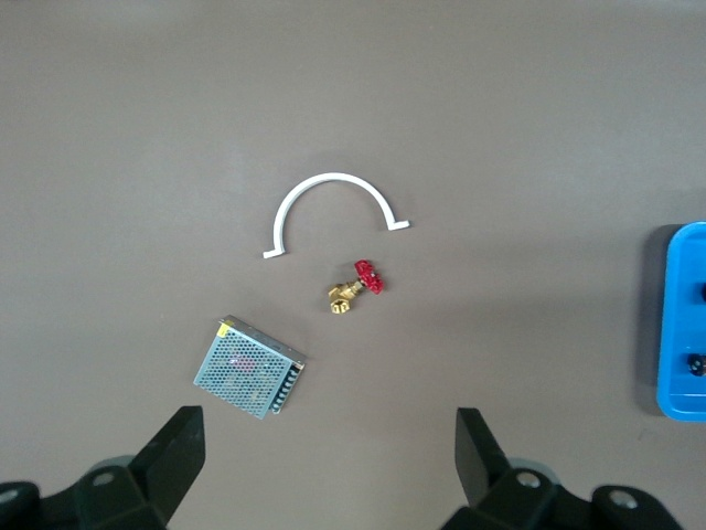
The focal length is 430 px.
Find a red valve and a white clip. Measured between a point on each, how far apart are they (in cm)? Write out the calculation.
Red valve: pixel (368, 276), depth ≈ 55.2 cm
White clip: pixel (327, 177), depth ≈ 56.7 cm
Difference in the image plane ≈ 14.2 cm
Depth difference = 56.7 - 55.2 = 1.5 cm
Total distance = √(difference in the image plane² + depth difference²) = √(14.2² + 1.5²) = 14.3 cm
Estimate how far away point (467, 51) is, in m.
0.554
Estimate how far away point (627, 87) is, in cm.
54.7
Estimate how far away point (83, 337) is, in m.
0.632
